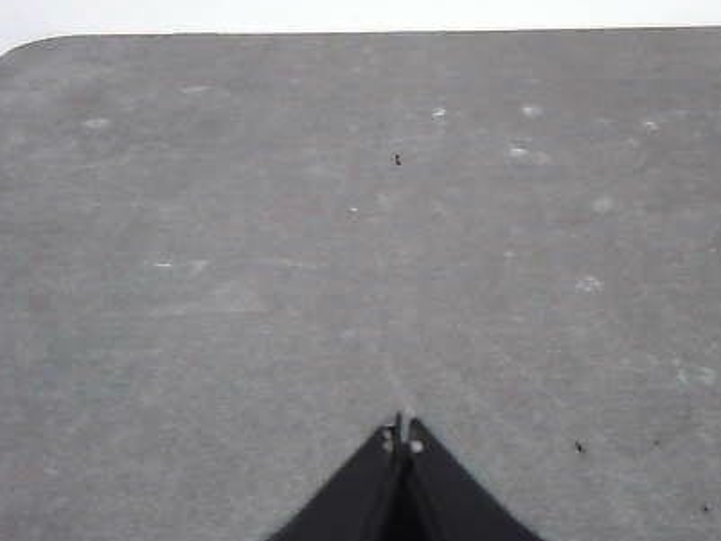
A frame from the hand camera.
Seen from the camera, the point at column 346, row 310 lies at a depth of 14.6 in.
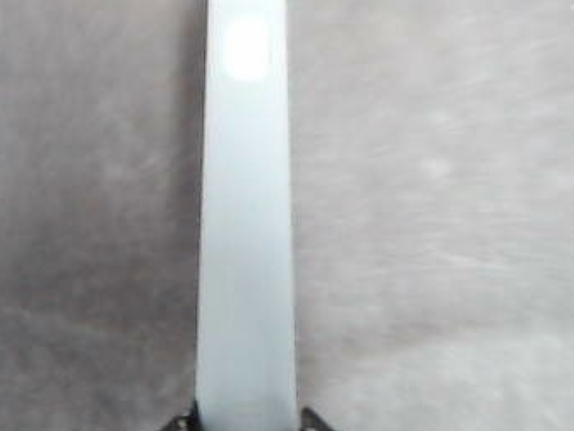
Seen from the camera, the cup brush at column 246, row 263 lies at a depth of 4.8 in.
